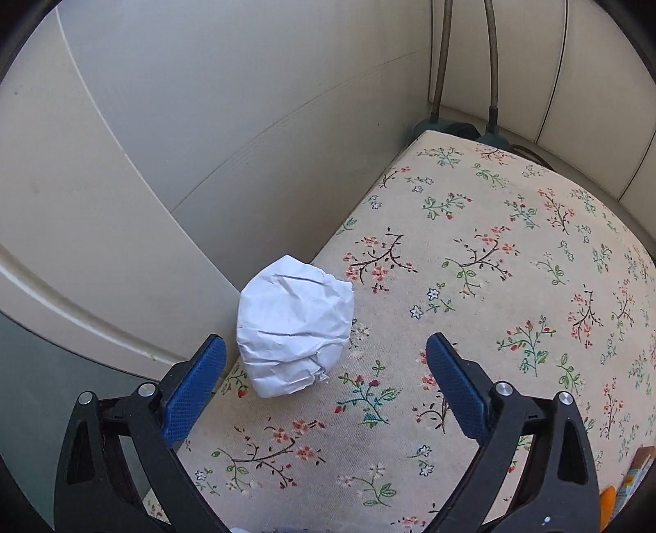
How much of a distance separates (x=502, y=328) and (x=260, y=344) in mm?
163

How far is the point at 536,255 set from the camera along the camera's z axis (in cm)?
16.8

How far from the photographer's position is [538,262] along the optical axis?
165mm

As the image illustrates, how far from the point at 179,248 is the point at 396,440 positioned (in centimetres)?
16.4

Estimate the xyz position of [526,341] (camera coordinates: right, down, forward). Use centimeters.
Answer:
(14.7, 5.4, 14.0)

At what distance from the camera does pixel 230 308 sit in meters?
0.161

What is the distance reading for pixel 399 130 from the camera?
549 millimetres

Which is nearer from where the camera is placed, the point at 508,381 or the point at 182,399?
the point at 182,399

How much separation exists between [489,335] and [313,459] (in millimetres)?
146

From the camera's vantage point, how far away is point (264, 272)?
131 millimetres

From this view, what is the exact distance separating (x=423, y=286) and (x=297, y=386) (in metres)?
0.113

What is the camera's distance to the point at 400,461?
0.118 m

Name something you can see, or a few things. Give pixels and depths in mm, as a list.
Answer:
- paper ball [295, 320]: 116 mm
- wall [164, 144]: 169 mm

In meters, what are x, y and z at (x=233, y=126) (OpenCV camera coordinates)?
(-0.097, -0.147, 0.220)

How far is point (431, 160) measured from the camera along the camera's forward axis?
0.809ft

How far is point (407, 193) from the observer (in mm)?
225

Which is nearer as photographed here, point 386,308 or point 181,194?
point 386,308

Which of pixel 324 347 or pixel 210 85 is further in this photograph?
pixel 210 85
